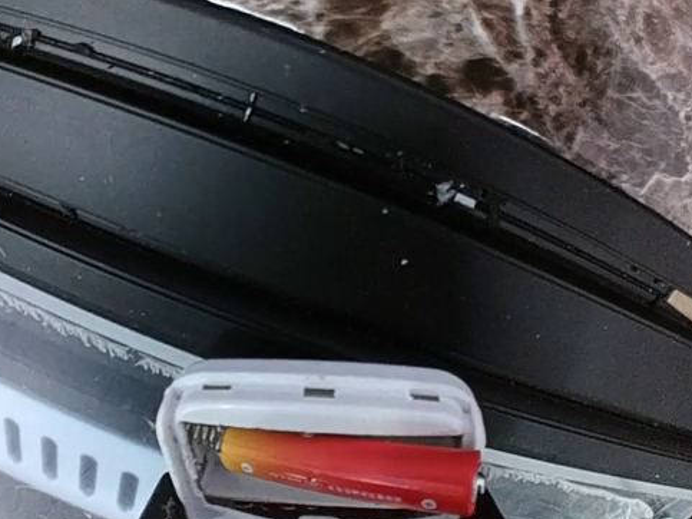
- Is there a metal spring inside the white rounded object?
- Yes, there is.
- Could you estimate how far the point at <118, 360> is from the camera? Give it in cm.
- 8.3 centimeters
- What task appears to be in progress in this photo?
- Inserting or removing a battery
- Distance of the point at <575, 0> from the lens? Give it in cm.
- 6.2 centimeters
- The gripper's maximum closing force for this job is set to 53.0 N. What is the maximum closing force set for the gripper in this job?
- The maximum closing force is set to 53.0 N.
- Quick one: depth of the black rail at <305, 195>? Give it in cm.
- 7.5 centimeters
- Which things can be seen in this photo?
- The photo shows a white plastic compartment holding a red and orange battery, a black grooved surface, a brown marbled surface, and a pale slotted strip.
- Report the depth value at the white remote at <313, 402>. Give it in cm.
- 7.3 centimeters
